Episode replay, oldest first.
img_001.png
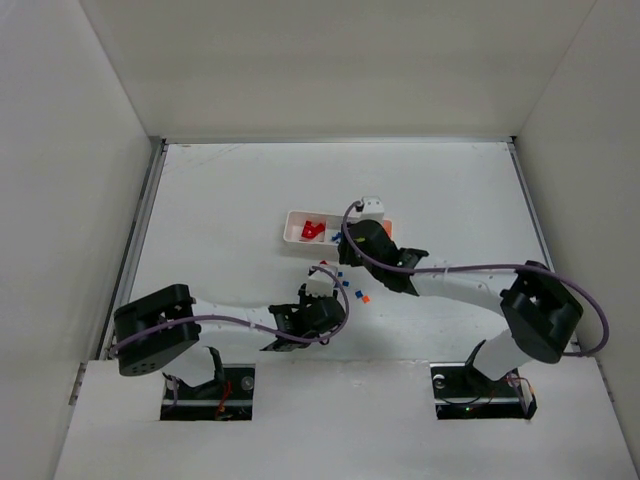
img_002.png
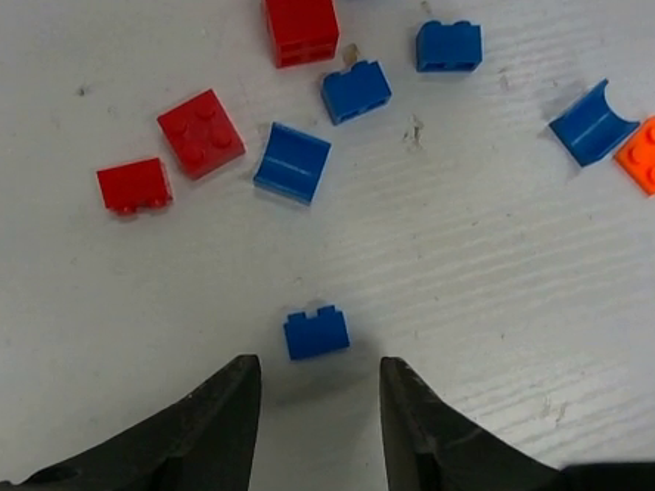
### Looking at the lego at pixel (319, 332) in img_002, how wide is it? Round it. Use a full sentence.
To grasp the lego at pixel (319, 332) in img_002, the gripper must open about 0.01 metres.

